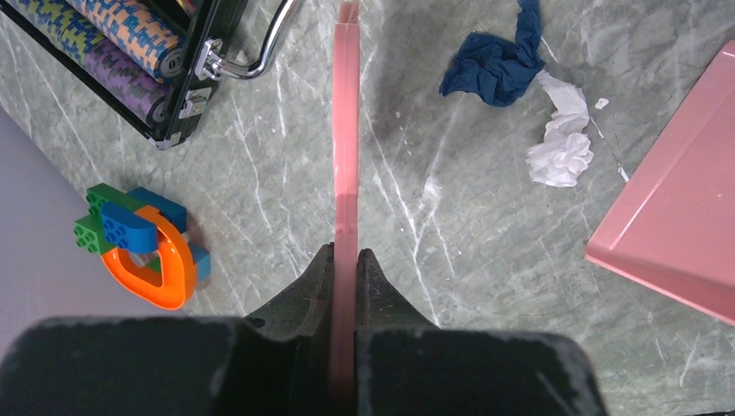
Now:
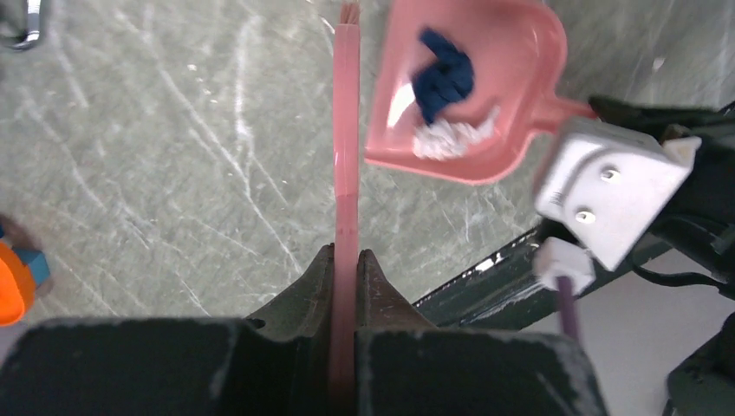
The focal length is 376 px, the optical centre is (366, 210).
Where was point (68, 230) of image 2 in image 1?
[234, 241]
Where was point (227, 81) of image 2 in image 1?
[431, 136]
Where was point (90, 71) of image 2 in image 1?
[298, 103]
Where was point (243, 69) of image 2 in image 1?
[453, 126]
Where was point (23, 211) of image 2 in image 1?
[206, 214]
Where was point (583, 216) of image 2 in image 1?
out of view
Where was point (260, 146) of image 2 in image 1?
[444, 208]
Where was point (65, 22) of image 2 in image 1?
[291, 55]
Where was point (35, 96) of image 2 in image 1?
[245, 118]
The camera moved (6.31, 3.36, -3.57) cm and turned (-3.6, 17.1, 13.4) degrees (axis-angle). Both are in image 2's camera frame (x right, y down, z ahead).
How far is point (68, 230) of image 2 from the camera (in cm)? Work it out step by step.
Match in image 1: (234, 241)
Lens distortion: small
With the camera's turn undone = (234, 241) rotated by (3.6, -17.1, -13.4) degrees = (102, 270)
Parallax in y = 270 − 230 = 40 px
Pixels from centre = 270 − 210 = 60 px
Depth = (focal length × move down − pixels from centre × move ahead) ÷ parallax = (376 × 3.36 − 60 × (-3.57)) ÷ 40 = (1263.36 − (-214.2)) ÷ 40 = 1477.56 ÷ 40 = 36.9 cm
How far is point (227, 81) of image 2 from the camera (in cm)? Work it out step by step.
Match in image 1: (431, 136)
Lens distortion: small
With the camera's turn undone = (431, 136) rotated by (3.6, -17.1, -13.4) degrees = (297, 111)
Parallax in x = 297 − 227 = 70 px
Pixels from centre = 297 − 366 = -69 px
Depth = (focal length × move right − pixels from centre × move ahead) ÷ parallax = (376 × 6.31 − (-69) × (-3.57)) ÷ 70 = (2372.56 − 246.33) ÷ 70 = 2126.23 ÷ 70 = 30.4 cm
